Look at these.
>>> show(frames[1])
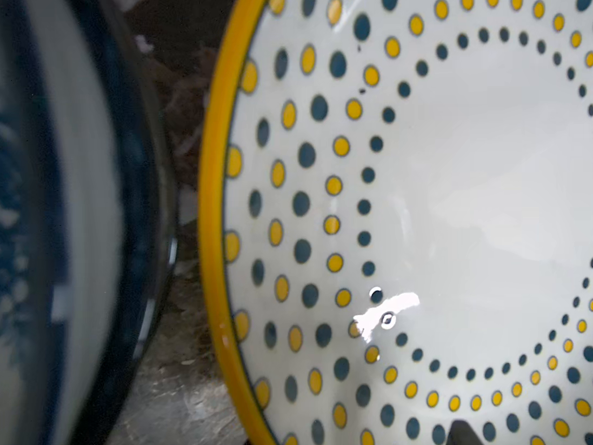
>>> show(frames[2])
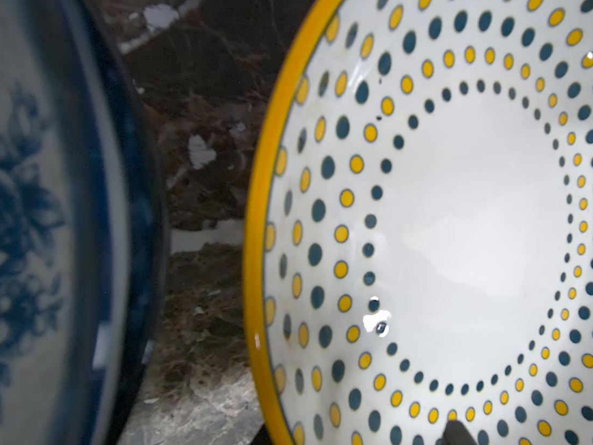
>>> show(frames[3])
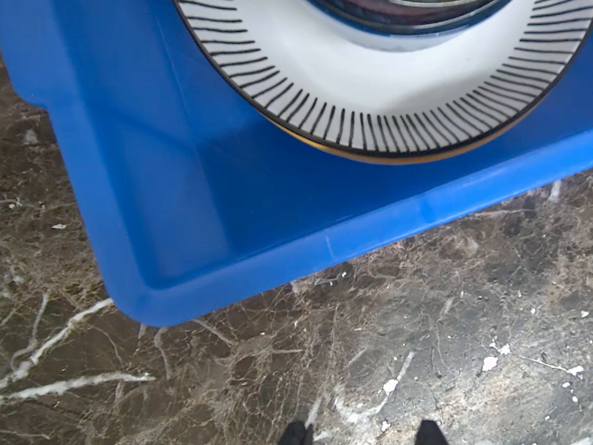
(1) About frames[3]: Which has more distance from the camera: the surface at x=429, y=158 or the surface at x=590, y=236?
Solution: The surface at x=590, y=236.
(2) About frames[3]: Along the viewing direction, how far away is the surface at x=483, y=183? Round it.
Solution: 5 inches.
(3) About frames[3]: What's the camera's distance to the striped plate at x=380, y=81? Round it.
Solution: 7 inches.
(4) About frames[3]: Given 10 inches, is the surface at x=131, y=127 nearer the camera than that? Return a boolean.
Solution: True
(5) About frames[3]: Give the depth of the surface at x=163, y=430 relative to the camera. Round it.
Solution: 9 inches.
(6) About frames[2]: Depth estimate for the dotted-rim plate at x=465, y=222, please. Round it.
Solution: 6 inches.
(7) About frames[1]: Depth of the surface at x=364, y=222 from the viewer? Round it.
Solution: 5 inches.
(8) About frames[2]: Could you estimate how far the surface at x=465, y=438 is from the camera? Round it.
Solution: 3 inches.
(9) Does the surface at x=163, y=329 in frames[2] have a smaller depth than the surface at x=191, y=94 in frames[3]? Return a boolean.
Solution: True
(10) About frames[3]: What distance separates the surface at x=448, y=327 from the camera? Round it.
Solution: 8 inches.
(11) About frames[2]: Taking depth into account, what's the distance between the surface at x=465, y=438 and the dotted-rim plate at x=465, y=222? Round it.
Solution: 3 inches.
